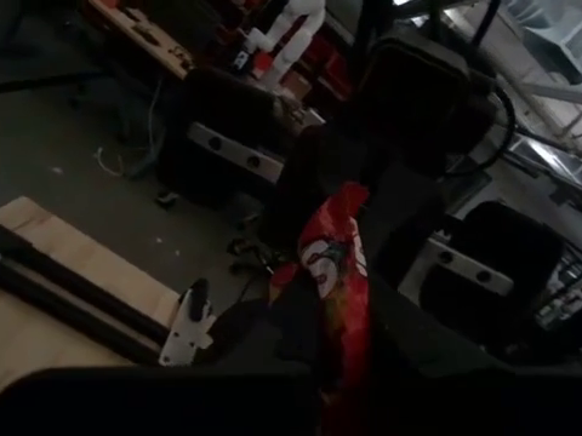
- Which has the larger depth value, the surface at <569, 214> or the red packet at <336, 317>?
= surface at <569, 214>
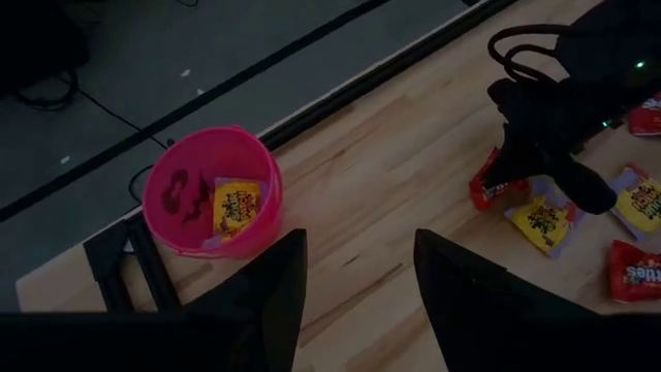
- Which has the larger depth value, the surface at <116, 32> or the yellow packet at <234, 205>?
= surface at <116, 32>
